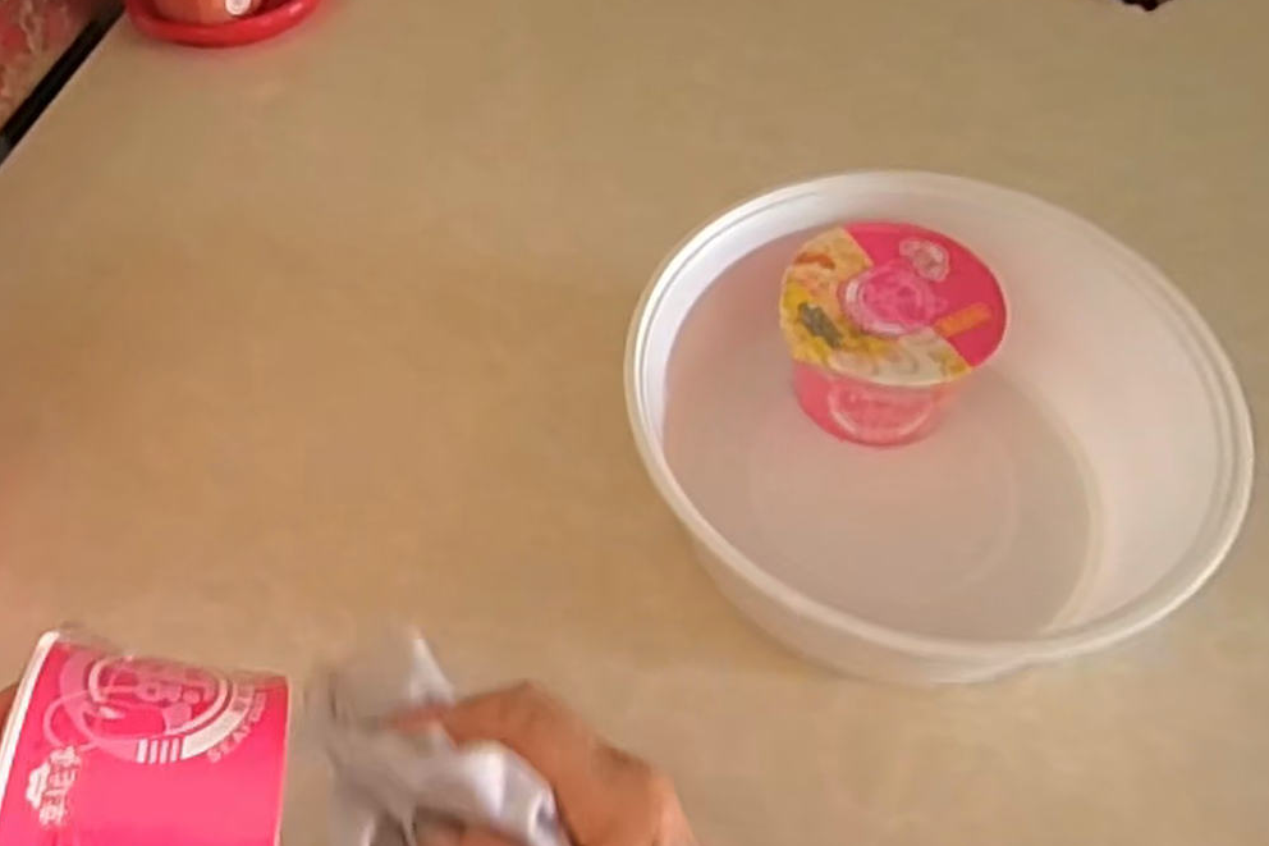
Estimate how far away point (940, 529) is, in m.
0.409
